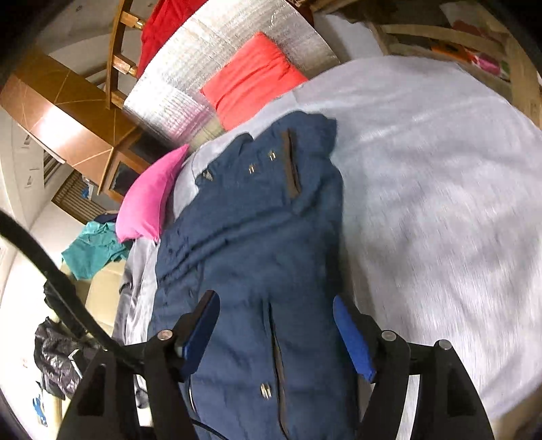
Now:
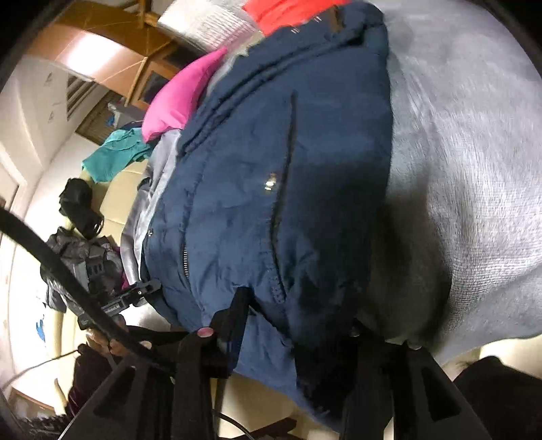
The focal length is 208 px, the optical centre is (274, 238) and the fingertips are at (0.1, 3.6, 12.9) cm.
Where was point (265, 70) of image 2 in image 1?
[229, 230]
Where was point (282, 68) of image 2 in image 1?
[245, 234]
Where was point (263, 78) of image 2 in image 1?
[228, 239]
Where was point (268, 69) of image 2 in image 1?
[232, 231]
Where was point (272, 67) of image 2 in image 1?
[236, 228]
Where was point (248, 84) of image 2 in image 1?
[214, 241]
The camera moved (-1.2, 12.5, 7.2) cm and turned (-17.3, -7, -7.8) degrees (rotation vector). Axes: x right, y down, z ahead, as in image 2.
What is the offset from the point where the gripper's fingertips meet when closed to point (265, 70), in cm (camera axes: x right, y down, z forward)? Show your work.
Match in image 1: (229, 230)
Lens distortion: too large to triangulate
Estimated depth ≈ 20.6 cm
Right of the camera ≈ -1.2 cm
Down from the camera ≈ -21.9 cm
Offset = (right, down, depth) − fingertips = (-1.2, -21.9, 20.6) − (0.1, 3.6, 12.9) = (-1.3, -25.5, 7.7) cm
Would closing now pinch that exact spot? no
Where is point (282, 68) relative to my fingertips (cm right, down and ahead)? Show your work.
Match in image 1: (245, 234)
Lens distortion: too large to triangulate
Estimated depth ≈ 18.6 cm
Right of the camera ≈ 1.0 cm
Down from the camera ≈ -20.1 cm
Offset = (right, down, depth) − fingertips = (1.0, -20.1, 18.6) − (0.1, 3.6, 12.9) = (0.9, -23.7, 5.7) cm
Would closing now pinch that exact spot? no
